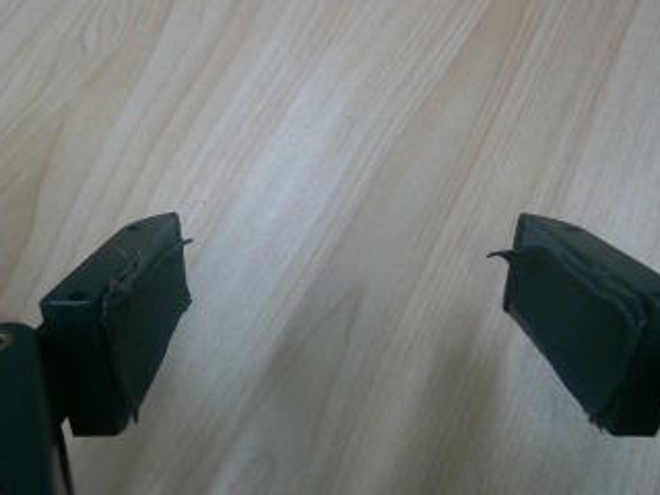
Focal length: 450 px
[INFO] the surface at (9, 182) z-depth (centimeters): 16
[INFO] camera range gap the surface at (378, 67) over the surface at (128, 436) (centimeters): 4
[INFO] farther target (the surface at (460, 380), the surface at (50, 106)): surface at (50, 106)
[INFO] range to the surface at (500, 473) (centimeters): 11
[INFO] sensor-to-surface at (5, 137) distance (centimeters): 17
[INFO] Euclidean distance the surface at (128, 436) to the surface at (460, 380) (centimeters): 9
